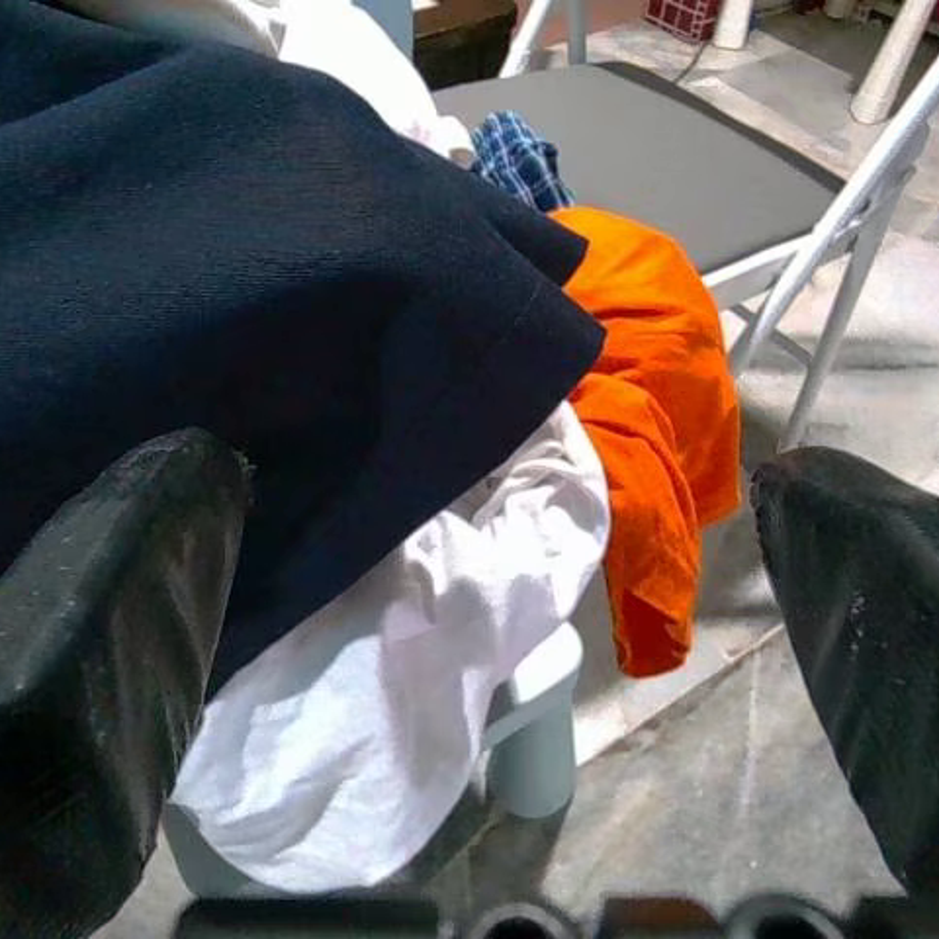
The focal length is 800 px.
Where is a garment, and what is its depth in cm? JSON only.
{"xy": [656, 402], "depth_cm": 30.4}
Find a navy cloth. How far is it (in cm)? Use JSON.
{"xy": [118, 239], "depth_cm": 12.7}
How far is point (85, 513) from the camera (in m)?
0.07
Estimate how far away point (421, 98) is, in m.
0.35
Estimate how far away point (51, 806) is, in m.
0.06
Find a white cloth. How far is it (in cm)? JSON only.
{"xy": [335, 752], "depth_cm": 20.1}
